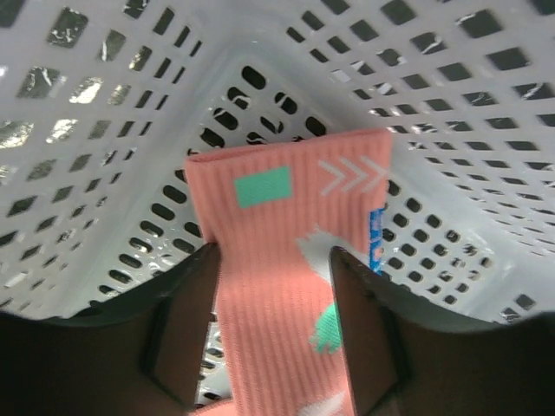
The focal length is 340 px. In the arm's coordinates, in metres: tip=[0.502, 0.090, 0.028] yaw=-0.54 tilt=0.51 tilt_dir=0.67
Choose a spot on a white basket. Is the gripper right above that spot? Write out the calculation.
White basket: pixel (315, 61)
Where the gripper would land: (274, 255)
Gap right in the image: about 0.015 m
Gap up in the image: about 0.079 m
Image right, in the arm's axes = (cos(yaw), sin(yaw)) = (cos(-0.54), sin(-0.54)) = (0.858, -0.514)
Image up, in the arm's axes = (-sin(yaw), cos(yaw)) = (0.514, 0.858)
Move = gap right * image right + gap up * image up = 0.015 * (0.858, -0.514) + 0.079 * (0.514, 0.858) = (0.053, 0.060) m
Goal = tip + move = (0.502, 0.090) + (0.053, 0.060) = (0.555, 0.150) m
Distance to move = sqrt(0.053^2 + 0.060^2) = 0.080 m
Lined up (within 0.02 m)? 0.080 >= 0.02, so no
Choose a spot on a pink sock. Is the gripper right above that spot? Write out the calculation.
Pink sock: pixel (276, 204)
Where the gripper would land: (274, 255)
Gap right in the image: about 0.000 m
Gap up in the image: about 0.025 m
Image right, in the arm's axes = (cos(yaw), sin(yaw)) = (cos(-0.54), sin(-0.54)) = (0.858, -0.514)
Image up, in the arm's axes = (-sin(yaw), cos(yaw)) = (0.514, 0.858)
Move = gap right * image right + gap up * image up = 0.000 * (0.858, -0.514) + 0.025 * (0.514, 0.858) = (0.013, 0.021) m
Goal = tip + move = (0.502, 0.090) + (0.013, 0.021) = (0.515, 0.111) m
Distance to move = sqrt(0.013^2 + 0.021^2) = 0.025 m
Lined up (within 0.02 m)? 0.025 >= 0.02, so no
